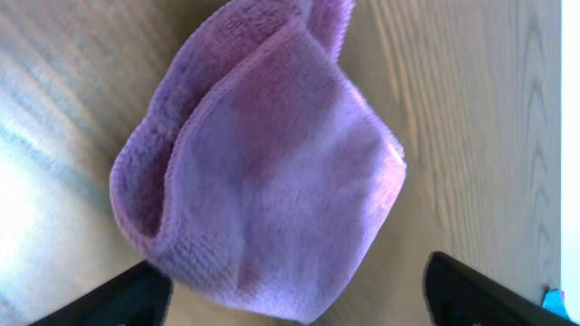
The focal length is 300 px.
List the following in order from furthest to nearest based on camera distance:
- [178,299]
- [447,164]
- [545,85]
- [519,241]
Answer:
[519,241] → [545,85] → [447,164] → [178,299]

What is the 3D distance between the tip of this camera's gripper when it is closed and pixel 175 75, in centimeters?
8.0

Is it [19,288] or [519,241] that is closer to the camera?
[19,288]

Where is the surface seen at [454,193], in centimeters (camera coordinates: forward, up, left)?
(32.0, -3.2, -17.7)

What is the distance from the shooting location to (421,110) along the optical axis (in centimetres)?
25.5

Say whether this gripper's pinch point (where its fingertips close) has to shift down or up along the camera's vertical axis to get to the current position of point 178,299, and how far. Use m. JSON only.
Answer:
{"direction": "down", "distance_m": 0.040}

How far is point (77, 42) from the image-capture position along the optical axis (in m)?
0.114

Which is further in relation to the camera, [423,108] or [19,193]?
[423,108]

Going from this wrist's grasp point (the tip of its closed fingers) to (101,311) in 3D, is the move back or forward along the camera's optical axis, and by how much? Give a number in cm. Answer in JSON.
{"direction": "back", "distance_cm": 3.0}

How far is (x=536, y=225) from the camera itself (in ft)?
1.737

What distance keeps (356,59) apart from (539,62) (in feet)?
1.146

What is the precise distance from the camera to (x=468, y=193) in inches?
13.40

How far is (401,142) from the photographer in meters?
0.247

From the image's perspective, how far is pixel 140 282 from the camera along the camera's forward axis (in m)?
0.080

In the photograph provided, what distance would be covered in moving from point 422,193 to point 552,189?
44.7 cm

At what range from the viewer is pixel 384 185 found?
0.178 m

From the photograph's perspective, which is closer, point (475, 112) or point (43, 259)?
point (43, 259)

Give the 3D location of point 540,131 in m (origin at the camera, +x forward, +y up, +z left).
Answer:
(0.443, 0.049, -0.378)

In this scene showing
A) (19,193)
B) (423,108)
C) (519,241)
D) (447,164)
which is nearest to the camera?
(19,193)

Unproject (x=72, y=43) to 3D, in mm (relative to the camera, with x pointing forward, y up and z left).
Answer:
(113, 47, 85)

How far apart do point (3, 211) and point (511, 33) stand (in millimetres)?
447

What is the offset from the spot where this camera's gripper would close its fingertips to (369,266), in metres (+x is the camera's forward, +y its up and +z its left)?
(0.159, -0.055, -0.067)

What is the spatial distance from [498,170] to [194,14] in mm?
405

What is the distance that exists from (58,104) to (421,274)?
0.334m

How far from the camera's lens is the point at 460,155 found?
0.312m

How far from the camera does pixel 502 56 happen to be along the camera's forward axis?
1.066ft

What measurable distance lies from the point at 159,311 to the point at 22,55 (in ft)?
0.340
